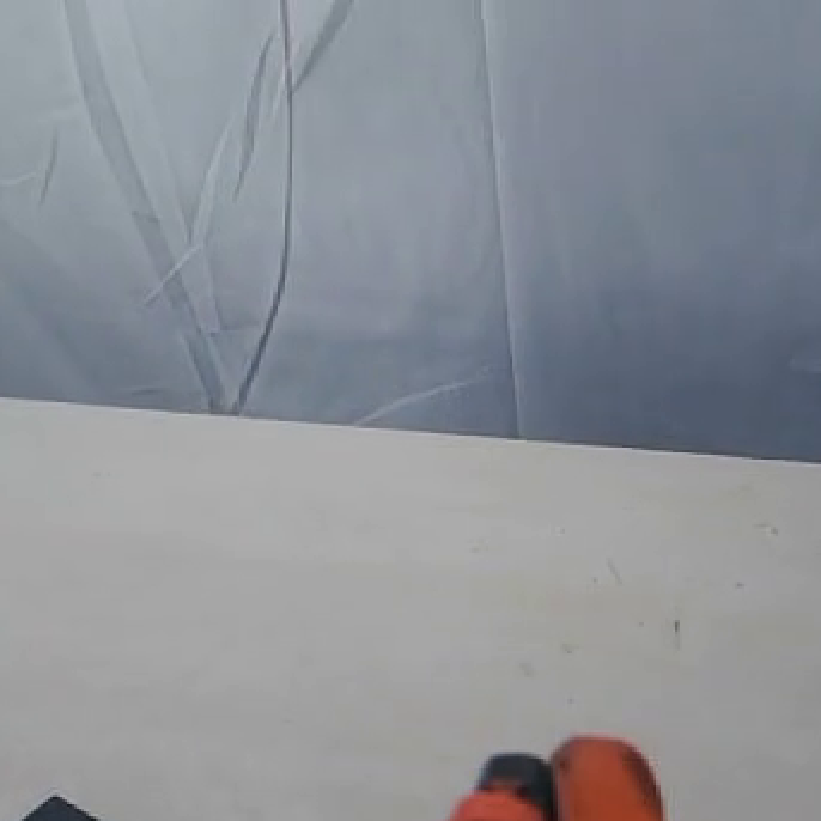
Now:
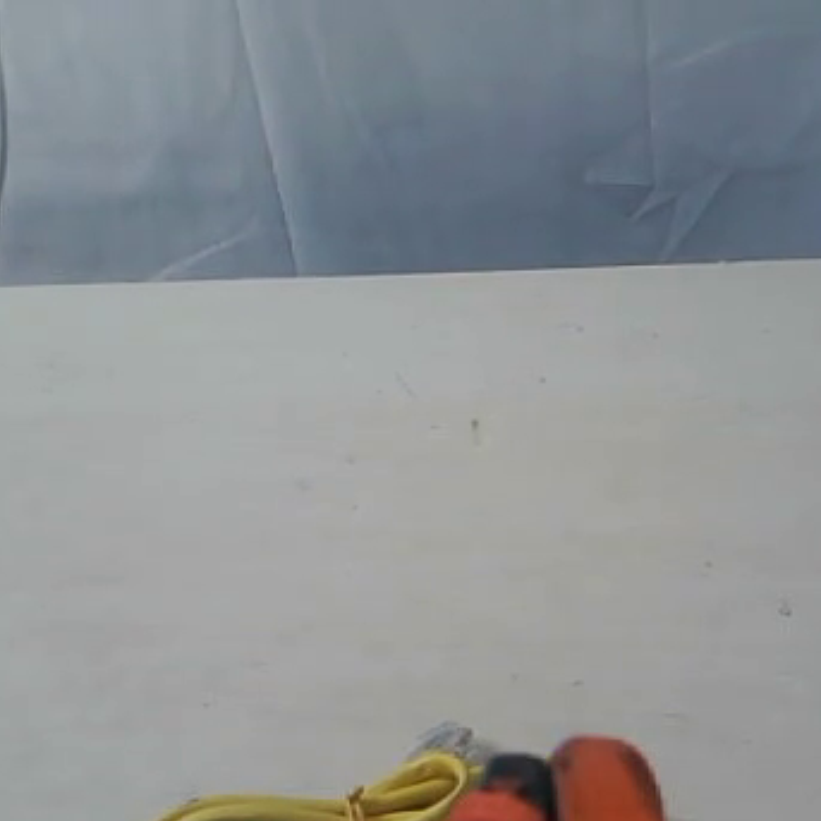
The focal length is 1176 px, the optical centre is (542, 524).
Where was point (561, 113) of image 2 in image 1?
[776, 308]
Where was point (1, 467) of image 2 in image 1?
[278, 618]
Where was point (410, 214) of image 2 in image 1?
[626, 377]
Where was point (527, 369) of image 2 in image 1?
[727, 573]
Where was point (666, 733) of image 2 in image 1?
out of view
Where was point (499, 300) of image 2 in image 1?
[704, 491]
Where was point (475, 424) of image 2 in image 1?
[678, 628]
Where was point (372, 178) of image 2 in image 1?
[596, 344]
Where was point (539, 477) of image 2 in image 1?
[734, 694]
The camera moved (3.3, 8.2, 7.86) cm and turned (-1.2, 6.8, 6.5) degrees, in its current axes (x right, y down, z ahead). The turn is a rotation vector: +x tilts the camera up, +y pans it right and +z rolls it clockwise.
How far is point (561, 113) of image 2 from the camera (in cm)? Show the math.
In image 1: (776, 308)
Lens distortion: small
Corrected for the turn = (776, 308) rotated by (1.2, -6.8, -6.5) degrees = (608, 269)
Parallax in y = 269 - 113 = 156 px
Pixels from centre = 269 - 524 = -255 px
Depth = (focal length · move down - pixels from centre · move ahead) / parallax = (1176 · 8.2 - (-255) · 7.86) / 156 = (9643.2 - (-2004.3)) / 156 = 11647.5 / 156 = 74.7 cm
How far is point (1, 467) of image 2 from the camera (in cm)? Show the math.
In image 1: (278, 618)
Lens distortion: small
Corrected for the turn = (278, 618) rotated by (1.2, -6.8, -6.5) degrees = (139, 634)
Parallax in y = 634 - 467 = 167 px
Pixels from centre = 634 - 524 = 110 px
Depth = (focal length · move down - pixels from centre · move ahead) / parallax = (1176 · 8.2 - 110 · 7.86) / 167 = (9643.2 - 864.6) / 167 = 8778.6 / 167 = 52.6 cm
